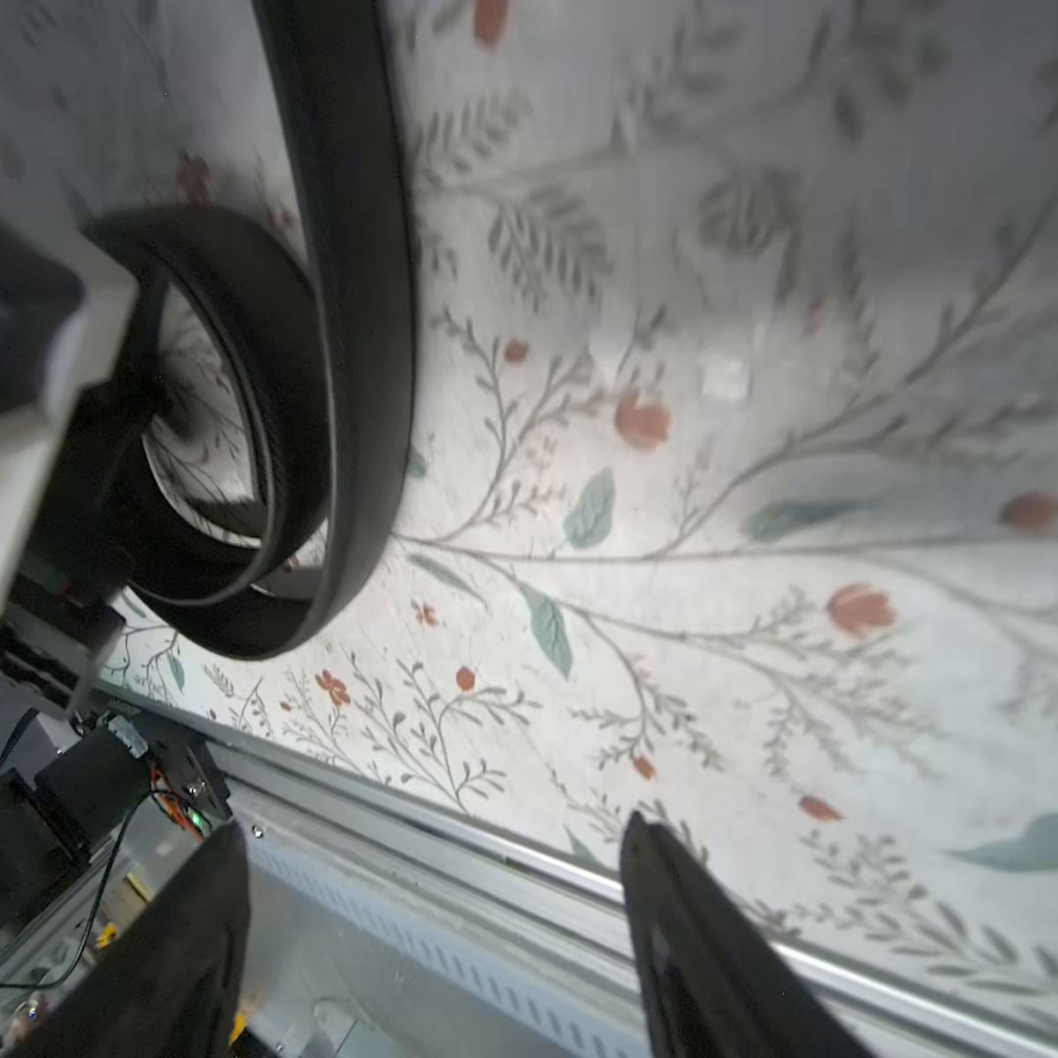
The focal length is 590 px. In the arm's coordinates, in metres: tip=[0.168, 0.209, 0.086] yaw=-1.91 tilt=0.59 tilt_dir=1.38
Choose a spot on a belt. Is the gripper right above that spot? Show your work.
Belt: at (346, 365)
Spot straight below the gripper: (627, 581)
Gap right in the picture ≈ -0.064 m
Gap up in the picture ≈ 0.049 m
Picture right, in the arm's axes = (cos(yaw), sin(yaw)) = (cos(-1.91), sin(-1.91)) = (-0.333, -0.943)
Picture up, in the arm's axes = (-sin(yaw), cos(yaw)) = (0.943, -0.333)
Move = gap right * picture right + gap up * picture up = -0.064 * (-0.333, -0.943) + 0.049 * (0.943, -0.333) = (0.068, 0.044) m
Goal = tip + move = (0.168, 0.209) + (0.068, 0.044) = (0.236, 0.253) m
Length of the move = sqrt(0.068^2 + 0.044^2) = 0.081 m
Lined up (within 0.02 m)? 0.081 >= 0.02, so no
